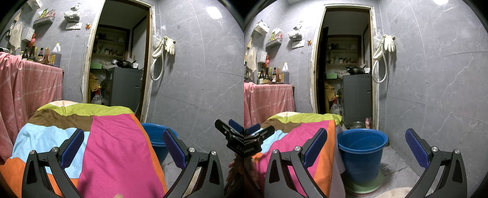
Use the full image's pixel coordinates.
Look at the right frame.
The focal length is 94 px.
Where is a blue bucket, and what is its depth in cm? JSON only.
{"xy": [362, 152], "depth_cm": 32.9}
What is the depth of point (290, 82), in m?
0.792
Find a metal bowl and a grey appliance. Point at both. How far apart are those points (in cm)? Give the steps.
Metal bowl: at (357, 125), depth ≈ 137.5 cm
Grey appliance: at (357, 98), depth ≈ 140.5 cm
Offset across the image ≈ 39.6 cm
Depth offset = 140.5 - 137.5 = 3.0 cm
Total distance = √(offset across the image² + depth offset²) = √(39.6² + 3.0²) = 39.7 cm
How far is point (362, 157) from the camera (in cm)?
34.2
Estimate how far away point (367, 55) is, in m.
1.827
